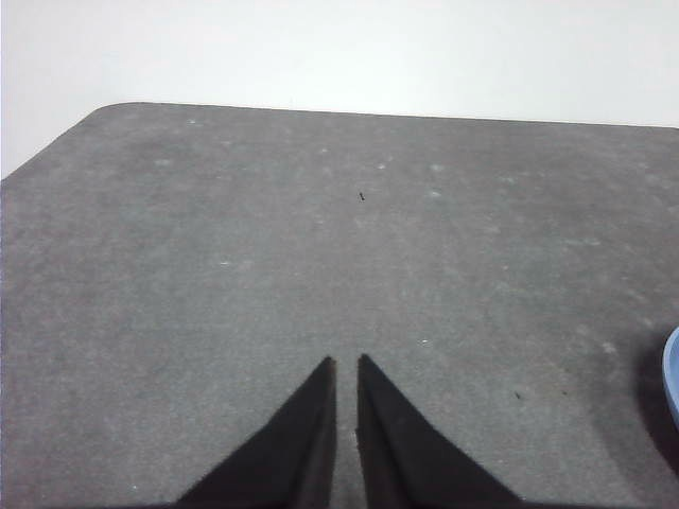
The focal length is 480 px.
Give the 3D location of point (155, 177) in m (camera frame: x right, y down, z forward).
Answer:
(-0.194, -0.078, 0.488)

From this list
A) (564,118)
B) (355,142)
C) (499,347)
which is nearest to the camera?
(499,347)

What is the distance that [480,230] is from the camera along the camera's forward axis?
0.44 meters

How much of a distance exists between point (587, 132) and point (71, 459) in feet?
2.40

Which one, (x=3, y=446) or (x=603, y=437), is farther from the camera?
(x=603, y=437)

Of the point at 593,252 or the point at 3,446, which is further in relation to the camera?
the point at 593,252

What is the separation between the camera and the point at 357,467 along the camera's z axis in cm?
23.1

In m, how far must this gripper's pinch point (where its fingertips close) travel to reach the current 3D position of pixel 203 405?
0.16

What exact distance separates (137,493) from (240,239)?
219 millimetres

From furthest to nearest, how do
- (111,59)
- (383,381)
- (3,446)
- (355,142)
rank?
1. (111,59)
2. (355,142)
3. (3,446)
4. (383,381)

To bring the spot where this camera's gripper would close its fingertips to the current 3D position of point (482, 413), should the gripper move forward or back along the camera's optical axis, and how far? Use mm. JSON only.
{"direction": "forward", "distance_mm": 141}

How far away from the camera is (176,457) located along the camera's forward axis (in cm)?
23.0

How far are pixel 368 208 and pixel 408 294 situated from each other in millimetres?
135

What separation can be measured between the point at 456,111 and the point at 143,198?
18.84 inches

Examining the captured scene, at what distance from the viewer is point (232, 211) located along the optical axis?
439 mm

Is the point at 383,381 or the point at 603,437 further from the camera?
the point at 603,437

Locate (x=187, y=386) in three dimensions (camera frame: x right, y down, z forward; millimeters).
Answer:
(-88, 72, 266)

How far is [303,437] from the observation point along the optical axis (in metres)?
0.08

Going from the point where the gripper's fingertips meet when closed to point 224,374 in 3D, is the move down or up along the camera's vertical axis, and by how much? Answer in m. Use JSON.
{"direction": "down", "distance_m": 0.039}

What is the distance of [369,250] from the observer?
0.40 metres

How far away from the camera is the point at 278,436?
0.08 metres

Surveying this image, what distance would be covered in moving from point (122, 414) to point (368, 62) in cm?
57.6

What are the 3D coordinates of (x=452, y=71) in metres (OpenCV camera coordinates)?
(0.150, -0.263, 0.693)

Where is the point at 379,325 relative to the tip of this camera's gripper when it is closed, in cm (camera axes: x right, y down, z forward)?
(2.0, 1.7, 19.6)

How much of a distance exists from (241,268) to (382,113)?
1.454ft

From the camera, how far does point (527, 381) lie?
0.938ft

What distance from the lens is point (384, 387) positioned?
0.335ft
